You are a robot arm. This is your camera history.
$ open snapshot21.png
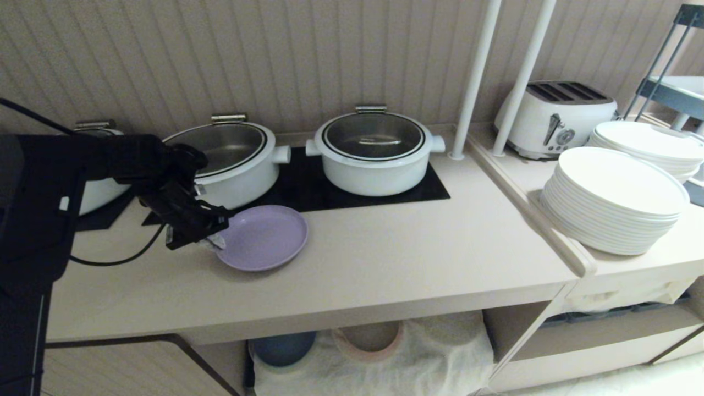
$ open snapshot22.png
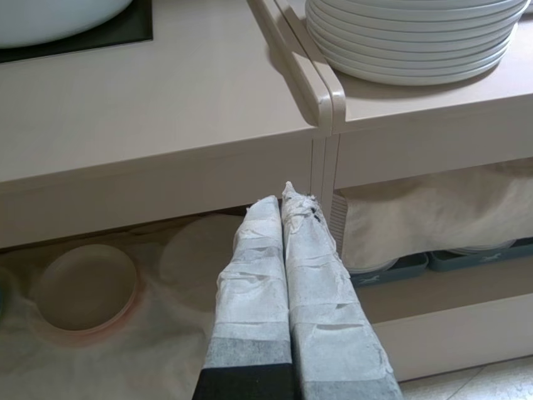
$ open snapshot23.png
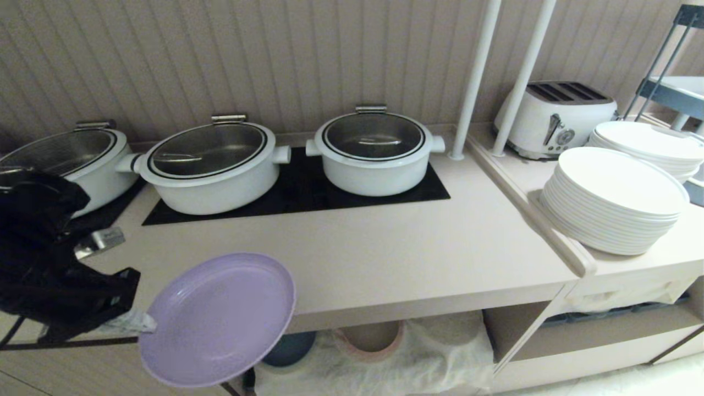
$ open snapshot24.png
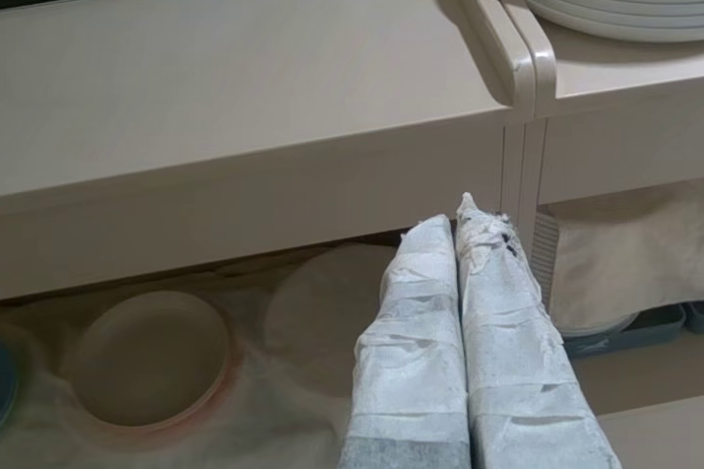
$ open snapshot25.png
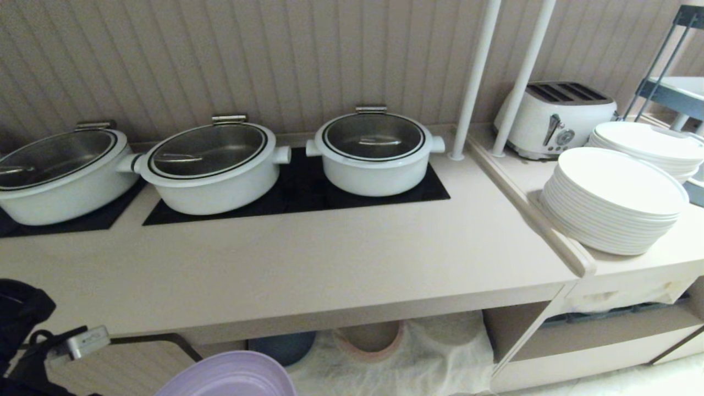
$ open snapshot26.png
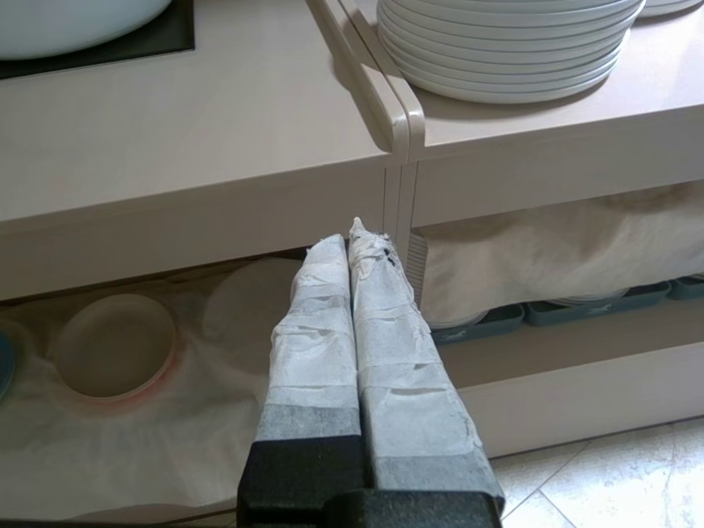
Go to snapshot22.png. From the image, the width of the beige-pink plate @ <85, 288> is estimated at 0.193 m.
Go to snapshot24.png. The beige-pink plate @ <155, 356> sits 0.802 m from the camera.
